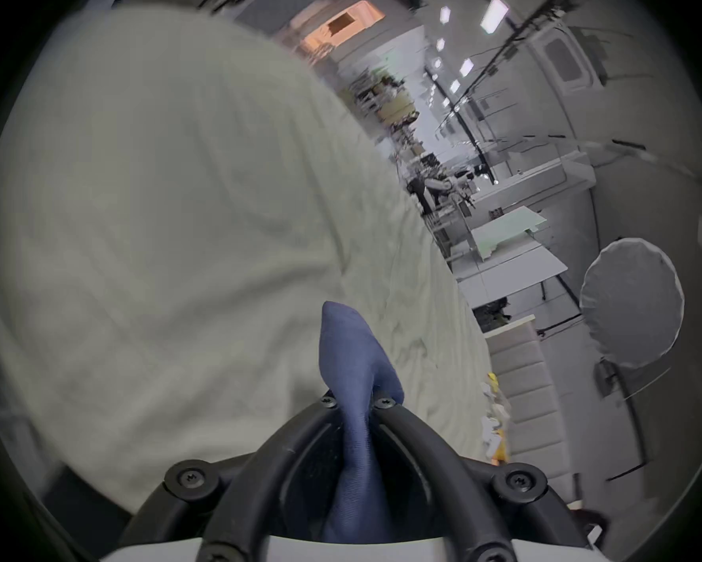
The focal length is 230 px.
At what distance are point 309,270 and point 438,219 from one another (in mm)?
4564

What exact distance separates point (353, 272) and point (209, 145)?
24.5 centimetres

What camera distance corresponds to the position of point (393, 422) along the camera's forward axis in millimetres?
72

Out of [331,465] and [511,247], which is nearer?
[331,465]

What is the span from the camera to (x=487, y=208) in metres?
4.943

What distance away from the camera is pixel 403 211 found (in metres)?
0.725

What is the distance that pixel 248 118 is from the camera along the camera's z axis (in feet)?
0.821

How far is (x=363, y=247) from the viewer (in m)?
0.370

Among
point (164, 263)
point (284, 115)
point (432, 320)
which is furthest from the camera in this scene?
point (432, 320)

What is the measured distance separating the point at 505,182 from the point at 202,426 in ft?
22.557

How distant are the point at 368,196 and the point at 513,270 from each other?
337.6 centimetres

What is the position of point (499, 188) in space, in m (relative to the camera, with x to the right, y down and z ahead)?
(3.815, -2.453, 4.733)

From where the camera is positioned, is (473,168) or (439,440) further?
(473,168)

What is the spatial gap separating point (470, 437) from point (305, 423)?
660 mm

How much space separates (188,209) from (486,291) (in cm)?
347.8

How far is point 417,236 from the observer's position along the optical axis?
753 millimetres

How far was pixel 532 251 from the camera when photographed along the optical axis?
2864 millimetres

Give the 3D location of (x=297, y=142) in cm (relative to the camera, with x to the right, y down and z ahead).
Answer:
(-9.2, -23.6, 33.2)

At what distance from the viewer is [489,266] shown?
11.062 ft

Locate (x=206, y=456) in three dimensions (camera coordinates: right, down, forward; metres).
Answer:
(-0.095, 0.111, 0.096)

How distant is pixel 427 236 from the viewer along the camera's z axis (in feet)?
2.954

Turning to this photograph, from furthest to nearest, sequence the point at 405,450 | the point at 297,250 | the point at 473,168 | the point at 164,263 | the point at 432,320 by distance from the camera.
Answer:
the point at 473,168 > the point at 432,320 > the point at 297,250 > the point at 164,263 > the point at 405,450

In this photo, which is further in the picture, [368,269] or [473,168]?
[473,168]
